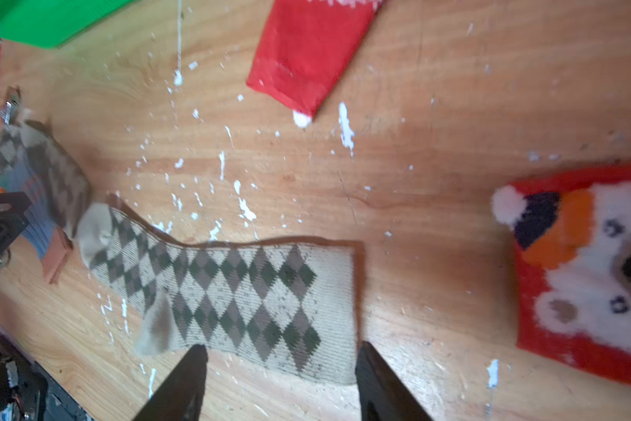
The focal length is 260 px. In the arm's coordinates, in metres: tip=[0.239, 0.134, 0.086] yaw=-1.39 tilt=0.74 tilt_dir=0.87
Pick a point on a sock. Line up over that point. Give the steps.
Sock: at (257, 302)
Going straight down, the gripper lands at: (341, 312)
Gap right in the image ≈ -0.063 m
Gap up in the image ≈ -0.004 m
Image right, in the arm's axes = (cos(yaw), sin(yaw)) = (cos(-1.39), sin(-1.39)) = (0.180, -0.984)
Image up, in the arm's axes = (-sin(yaw), cos(yaw)) = (0.984, 0.180)
Move = gap right · image right + gap up · image up = -0.063 · (0.180, -0.984) + (-0.004) · (0.984, 0.180) = (-0.015, 0.061) m
Goal = tip + move = (0.239, 0.134) + (-0.015, 0.061) = (0.224, 0.195) m
Distance to move = √((-0.015)² + 0.061²) = 0.063 m
Lined up before the move (within 0.02 m)? 0.063 ≥ 0.02, so no
